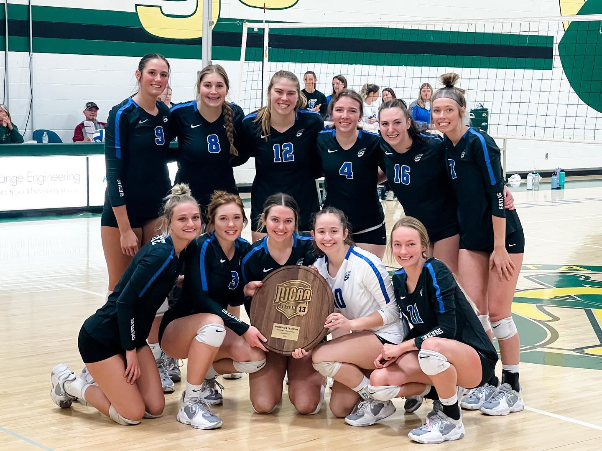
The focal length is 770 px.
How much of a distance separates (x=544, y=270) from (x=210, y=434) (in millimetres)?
5026

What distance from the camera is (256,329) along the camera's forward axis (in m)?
3.99

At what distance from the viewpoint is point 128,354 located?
12.6 feet

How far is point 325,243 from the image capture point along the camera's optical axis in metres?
3.98

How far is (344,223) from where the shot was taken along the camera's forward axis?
13.3 feet

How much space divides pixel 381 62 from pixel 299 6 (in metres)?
1.99

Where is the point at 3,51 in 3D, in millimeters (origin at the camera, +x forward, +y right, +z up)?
(11484, -4428, 2590)

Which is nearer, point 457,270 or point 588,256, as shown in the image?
point 457,270

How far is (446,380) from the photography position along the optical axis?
3637 mm

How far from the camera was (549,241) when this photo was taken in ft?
31.6

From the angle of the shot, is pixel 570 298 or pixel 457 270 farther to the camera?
pixel 570 298

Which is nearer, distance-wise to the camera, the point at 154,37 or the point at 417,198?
the point at 417,198

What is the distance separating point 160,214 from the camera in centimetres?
442

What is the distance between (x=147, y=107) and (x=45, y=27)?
8387 mm

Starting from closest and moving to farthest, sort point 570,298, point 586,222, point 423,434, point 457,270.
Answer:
point 423,434 < point 457,270 < point 570,298 < point 586,222

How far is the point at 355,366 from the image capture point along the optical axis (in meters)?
3.91

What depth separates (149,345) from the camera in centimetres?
445

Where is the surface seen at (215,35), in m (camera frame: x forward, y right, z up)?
(13.55, -1.51, 3.35)

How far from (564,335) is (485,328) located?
61.6 inches

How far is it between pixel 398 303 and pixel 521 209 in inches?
364

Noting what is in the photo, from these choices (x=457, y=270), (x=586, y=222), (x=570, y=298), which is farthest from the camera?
(x=586, y=222)

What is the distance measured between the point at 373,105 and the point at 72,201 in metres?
6.04

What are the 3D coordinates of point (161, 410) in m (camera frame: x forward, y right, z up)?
(3.95, -0.71, -0.95)
